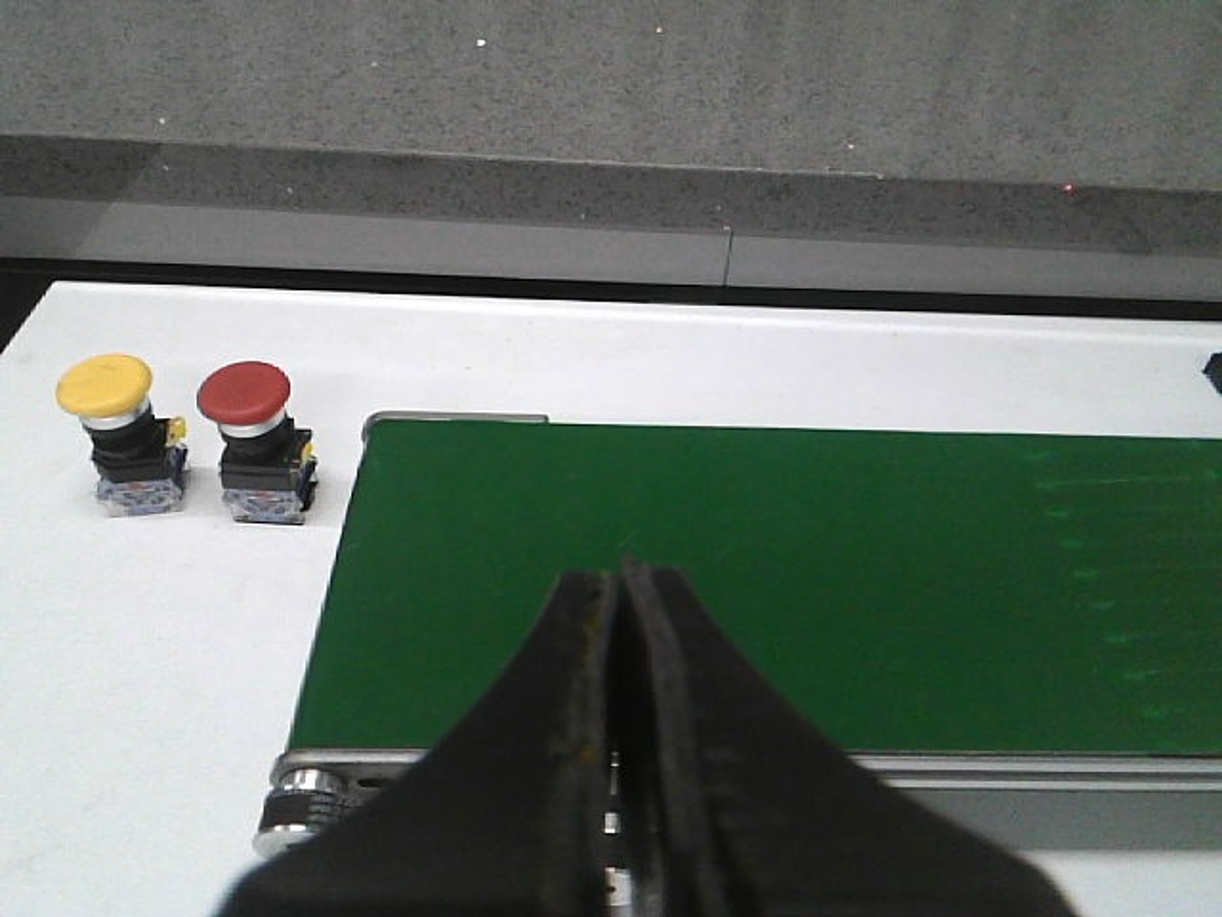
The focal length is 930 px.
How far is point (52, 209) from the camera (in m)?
0.553
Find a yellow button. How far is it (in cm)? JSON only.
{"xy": [104, 386], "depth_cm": 40.6}
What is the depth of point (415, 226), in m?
0.556
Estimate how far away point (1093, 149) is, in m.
0.551
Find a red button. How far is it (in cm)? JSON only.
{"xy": [243, 392], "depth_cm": 40.6}
